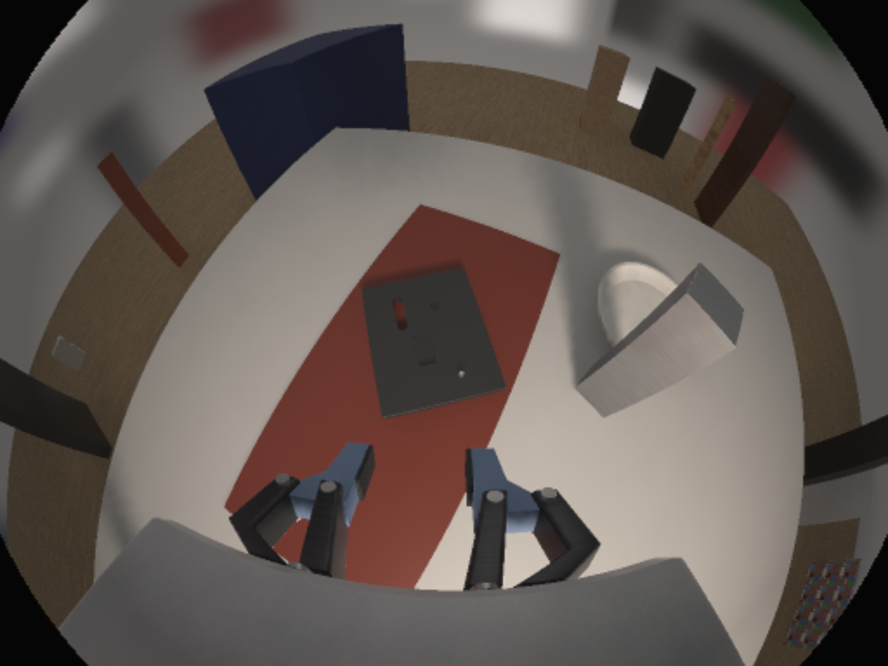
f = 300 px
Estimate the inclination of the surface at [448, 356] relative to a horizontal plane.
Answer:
~0°
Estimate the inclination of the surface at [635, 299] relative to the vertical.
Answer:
~90°
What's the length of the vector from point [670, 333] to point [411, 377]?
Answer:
~0.243 metres
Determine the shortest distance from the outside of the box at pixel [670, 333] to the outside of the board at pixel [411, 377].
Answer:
~0.083 metres
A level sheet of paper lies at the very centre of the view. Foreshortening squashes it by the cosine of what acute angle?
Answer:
~26°
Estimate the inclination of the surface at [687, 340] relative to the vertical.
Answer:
~0°
